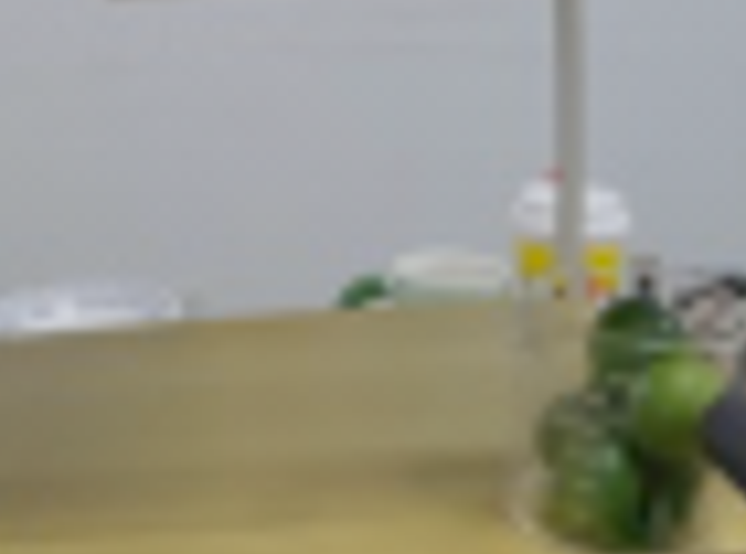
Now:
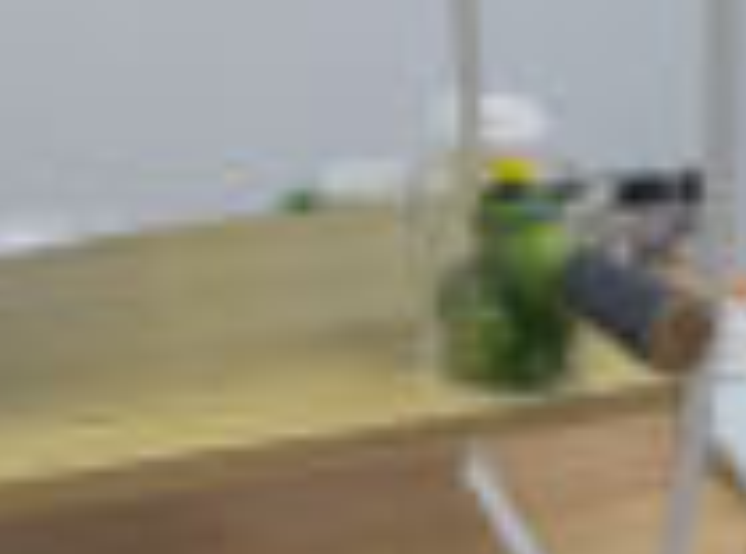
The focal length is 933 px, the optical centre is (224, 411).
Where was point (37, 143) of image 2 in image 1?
[96, 204]
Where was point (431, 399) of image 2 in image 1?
out of view
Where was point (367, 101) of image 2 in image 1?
[433, 182]
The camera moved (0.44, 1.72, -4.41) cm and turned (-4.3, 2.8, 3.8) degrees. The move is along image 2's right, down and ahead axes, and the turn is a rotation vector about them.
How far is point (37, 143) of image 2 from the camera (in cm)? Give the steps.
In image 1: (96, 204)
Lens distortion: too large to triangulate
Estimated depth ≈ 199.0 cm
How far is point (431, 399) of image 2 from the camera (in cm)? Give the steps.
In image 1: out of view, so can't triangulate
Estimated depth ≈ 25.4 cm
